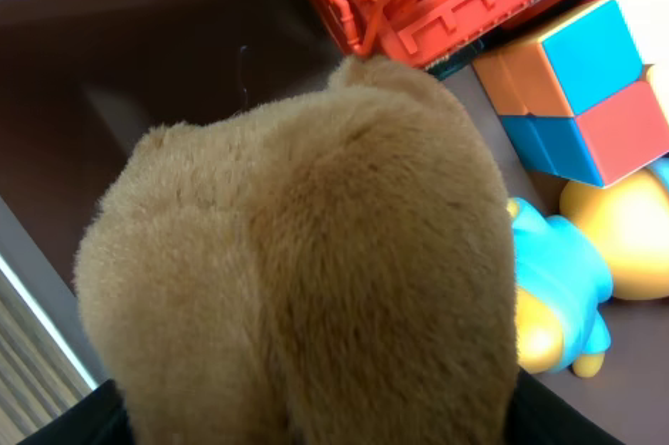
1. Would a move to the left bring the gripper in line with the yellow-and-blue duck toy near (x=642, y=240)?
No
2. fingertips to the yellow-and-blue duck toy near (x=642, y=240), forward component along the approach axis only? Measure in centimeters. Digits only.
5.9
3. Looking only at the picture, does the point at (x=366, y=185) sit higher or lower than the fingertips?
Higher
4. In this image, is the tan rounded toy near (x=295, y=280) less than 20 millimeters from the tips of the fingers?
No
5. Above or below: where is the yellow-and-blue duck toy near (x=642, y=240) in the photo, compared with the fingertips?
Above
